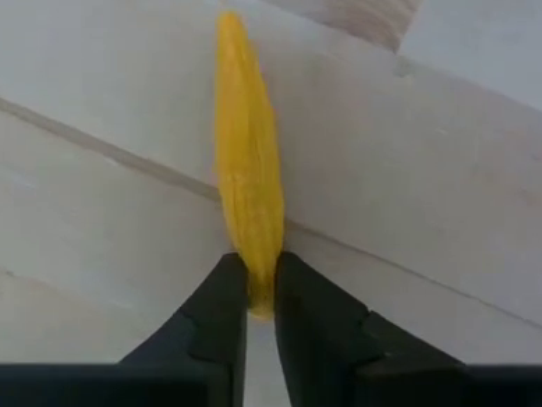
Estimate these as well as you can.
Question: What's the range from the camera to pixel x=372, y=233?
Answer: ~110 millimetres

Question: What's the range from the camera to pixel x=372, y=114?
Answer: ~104 millimetres

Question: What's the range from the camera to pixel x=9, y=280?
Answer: ~116 millimetres

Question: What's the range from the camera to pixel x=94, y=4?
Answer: ~101 millimetres

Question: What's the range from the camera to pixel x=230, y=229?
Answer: ~104 millimetres

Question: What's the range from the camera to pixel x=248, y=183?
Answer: ~99 millimetres

